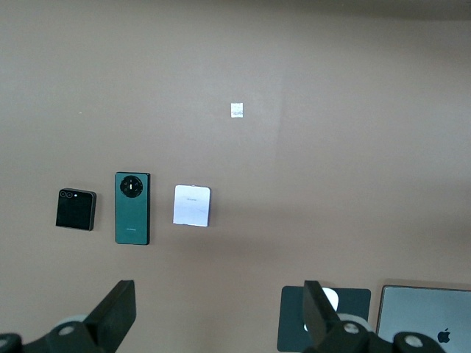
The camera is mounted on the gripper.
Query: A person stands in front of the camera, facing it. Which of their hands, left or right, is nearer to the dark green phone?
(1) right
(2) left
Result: (1)
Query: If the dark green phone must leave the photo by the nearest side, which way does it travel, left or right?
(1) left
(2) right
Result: (1)
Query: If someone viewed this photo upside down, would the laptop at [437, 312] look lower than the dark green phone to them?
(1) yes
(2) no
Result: (2)
